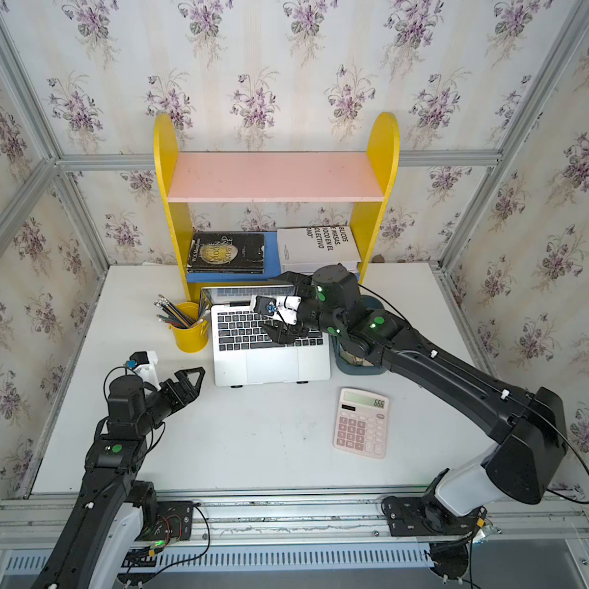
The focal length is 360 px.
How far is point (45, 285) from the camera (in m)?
0.944
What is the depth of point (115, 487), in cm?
53.7
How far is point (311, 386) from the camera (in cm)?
93.6
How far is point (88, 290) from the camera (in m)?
1.155
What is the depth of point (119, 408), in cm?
60.1
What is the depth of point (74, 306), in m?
1.094
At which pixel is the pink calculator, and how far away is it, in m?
(360, 425), 0.859 m
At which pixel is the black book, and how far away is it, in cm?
(243, 253), 103.6 cm
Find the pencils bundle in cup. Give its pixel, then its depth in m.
(170, 314), 0.938 m
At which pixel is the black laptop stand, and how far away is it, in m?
(235, 386), 0.930 m
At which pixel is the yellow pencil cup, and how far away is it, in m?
(194, 338), 0.964 m
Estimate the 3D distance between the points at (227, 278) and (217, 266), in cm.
4.7
